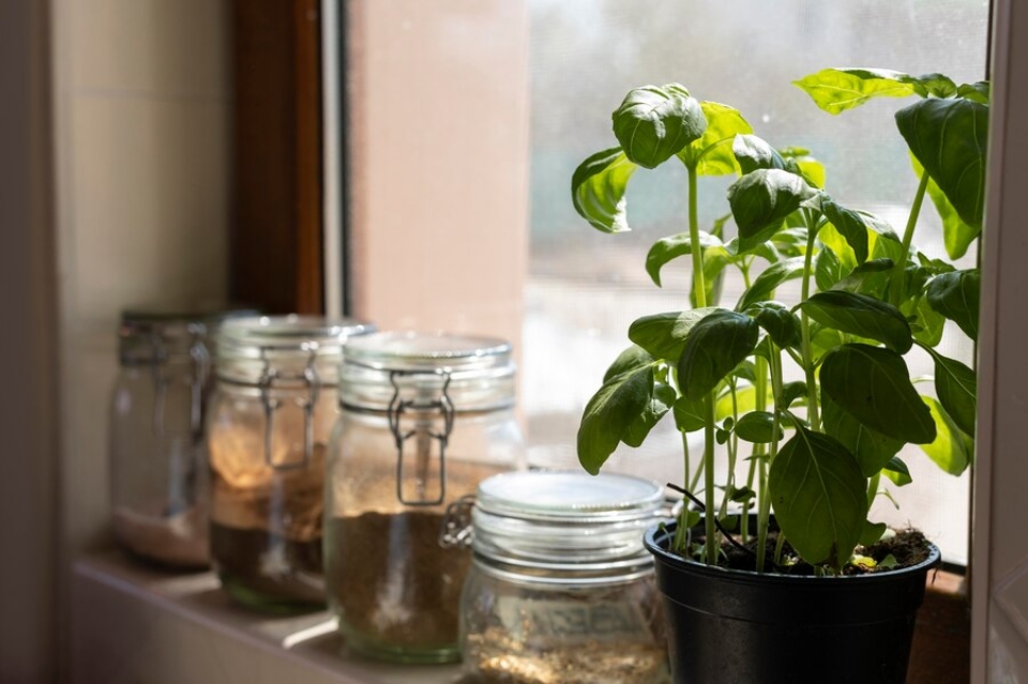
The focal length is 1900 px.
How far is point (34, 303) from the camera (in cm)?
124.1
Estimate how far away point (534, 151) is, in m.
1.133
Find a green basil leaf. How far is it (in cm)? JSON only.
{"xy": [818, 497], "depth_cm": 77.9}
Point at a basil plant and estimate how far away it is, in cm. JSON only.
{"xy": [812, 347], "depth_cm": 84.4}
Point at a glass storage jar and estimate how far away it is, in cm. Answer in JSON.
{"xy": [412, 484], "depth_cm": 104.0}
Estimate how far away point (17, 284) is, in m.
1.251
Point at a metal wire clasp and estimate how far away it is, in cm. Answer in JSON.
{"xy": [421, 434], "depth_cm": 104.6}
